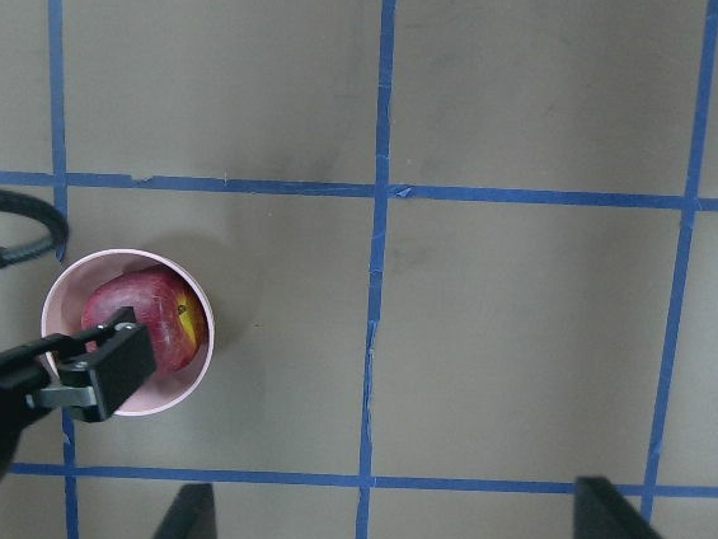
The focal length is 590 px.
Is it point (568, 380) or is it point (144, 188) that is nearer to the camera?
point (144, 188)

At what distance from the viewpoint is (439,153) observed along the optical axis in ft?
1.458

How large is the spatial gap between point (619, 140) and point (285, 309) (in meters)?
0.283

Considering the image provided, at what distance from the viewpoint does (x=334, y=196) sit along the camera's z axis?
1.468 ft

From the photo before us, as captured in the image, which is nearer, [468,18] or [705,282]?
[468,18]

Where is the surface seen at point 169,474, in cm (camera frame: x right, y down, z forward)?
(-15.6, 16.9, 47.9)

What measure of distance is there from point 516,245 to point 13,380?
34.5 cm

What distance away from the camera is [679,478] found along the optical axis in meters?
0.491

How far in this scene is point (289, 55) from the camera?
431mm

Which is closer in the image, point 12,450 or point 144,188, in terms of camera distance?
point 12,450

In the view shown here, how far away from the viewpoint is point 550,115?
44.2 cm

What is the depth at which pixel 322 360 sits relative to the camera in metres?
0.467

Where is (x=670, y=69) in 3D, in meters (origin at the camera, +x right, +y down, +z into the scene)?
(0.228, -0.147, 0.439)

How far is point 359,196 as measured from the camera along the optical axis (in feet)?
1.470

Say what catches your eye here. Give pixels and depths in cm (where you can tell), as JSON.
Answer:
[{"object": "bowl", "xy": [168, 401], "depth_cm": 41.3}, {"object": "apple", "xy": [142, 319]}]

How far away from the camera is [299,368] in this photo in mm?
468

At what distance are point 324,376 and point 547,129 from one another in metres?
0.254
